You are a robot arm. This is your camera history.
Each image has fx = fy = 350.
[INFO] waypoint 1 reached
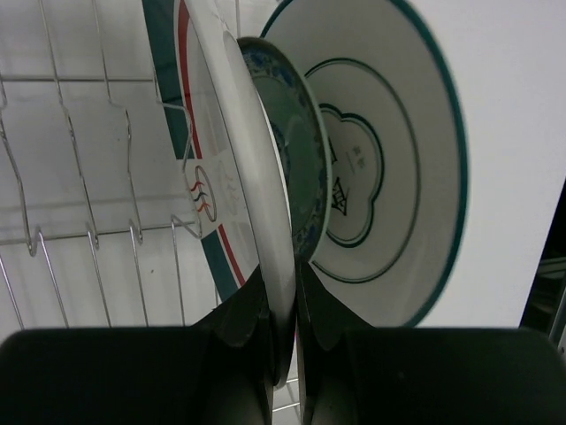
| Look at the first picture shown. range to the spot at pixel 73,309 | 30.0 centimetres |
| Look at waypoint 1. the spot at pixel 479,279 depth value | 44.7 centimetres |
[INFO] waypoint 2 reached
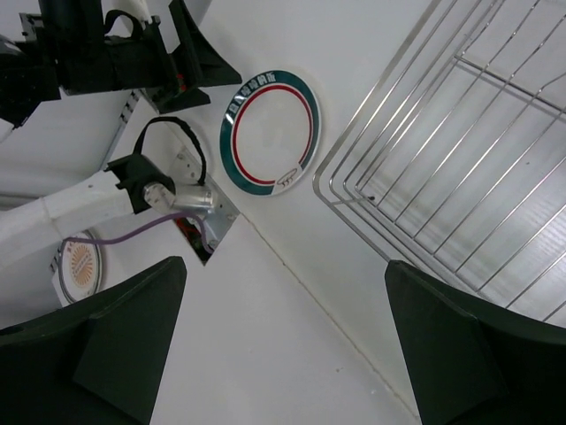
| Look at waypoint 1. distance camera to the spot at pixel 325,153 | 16.9 centimetres |
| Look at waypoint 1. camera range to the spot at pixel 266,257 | 9.7 centimetres |
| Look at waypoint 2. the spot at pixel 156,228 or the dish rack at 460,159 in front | the dish rack at 460,159 |
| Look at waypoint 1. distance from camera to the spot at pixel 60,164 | 26.1 centimetres |
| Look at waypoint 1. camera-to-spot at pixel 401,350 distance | 3.2 centimetres |
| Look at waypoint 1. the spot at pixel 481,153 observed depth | 38.0 centimetres |
